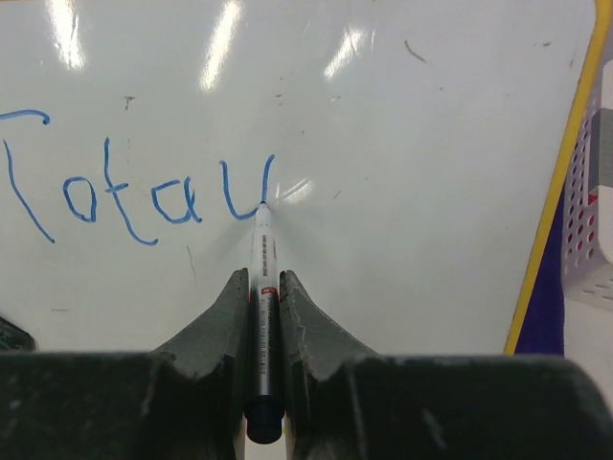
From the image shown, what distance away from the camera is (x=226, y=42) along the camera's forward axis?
18.4 cm

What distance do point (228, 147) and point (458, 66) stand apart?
0.113 meters

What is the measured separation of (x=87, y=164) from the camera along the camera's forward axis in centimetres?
20.4

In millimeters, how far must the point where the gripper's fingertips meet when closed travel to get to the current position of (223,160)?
85

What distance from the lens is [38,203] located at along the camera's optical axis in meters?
0.212

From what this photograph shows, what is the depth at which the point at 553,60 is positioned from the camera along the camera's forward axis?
191 mm

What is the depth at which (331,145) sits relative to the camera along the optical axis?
21.0 cm

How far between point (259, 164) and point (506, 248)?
14.8cm

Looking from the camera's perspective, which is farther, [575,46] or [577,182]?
[577,182]

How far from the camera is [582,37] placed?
0.611 feet

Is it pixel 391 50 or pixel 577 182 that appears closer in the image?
pixel 391 50

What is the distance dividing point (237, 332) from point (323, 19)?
0.149m

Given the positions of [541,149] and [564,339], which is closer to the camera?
[541,149]

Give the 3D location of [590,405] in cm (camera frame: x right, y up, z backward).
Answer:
(2.2, -1.4, -3.5)

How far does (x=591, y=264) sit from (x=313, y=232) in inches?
8.76

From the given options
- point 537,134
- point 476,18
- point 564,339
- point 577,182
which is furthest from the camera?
point 577,182

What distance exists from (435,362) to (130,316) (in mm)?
248

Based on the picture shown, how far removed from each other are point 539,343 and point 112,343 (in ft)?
1.040

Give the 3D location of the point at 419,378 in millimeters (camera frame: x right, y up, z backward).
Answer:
(9, -12, -35)

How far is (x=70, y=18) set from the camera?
0.574 ft

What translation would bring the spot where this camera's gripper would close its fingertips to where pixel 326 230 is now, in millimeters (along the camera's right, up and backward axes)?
(25, 17, -84)

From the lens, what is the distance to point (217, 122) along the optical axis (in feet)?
0.657

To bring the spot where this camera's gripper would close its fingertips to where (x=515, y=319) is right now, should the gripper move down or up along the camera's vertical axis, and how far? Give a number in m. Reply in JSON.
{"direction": "down", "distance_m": 0.035}

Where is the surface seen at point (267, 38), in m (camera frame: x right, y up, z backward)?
(-0.018, 0.086, -0.185)

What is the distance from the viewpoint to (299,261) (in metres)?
0.241

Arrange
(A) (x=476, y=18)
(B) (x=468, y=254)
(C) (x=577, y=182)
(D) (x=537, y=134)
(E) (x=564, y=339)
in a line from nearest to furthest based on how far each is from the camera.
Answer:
(A) (x=476, y=18), (D) (x=537, y=134), (B) (x=468, y=254), (E) (x=564, y=339), (C) (x=577, y=182)

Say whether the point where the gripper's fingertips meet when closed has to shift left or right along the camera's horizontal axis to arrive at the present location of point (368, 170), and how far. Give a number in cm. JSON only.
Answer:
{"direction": "right", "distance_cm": 4.6}
